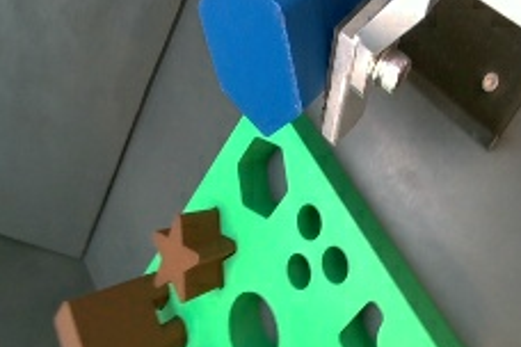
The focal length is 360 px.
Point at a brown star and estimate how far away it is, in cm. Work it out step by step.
Position in the image: (193, 252)
Endpoints: (161, 267), (227, 240)
Size in pixels = √((227 − 161)² + (267 − 240)²) = 71 px
Physical size ≈ 5.8 cm
Distance = focal length × physical size / size in pixels = 360 × 5.8 / 71 = 29.4 cm
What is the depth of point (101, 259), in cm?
50.4
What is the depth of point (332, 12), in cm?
12.4
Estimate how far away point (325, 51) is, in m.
0.126
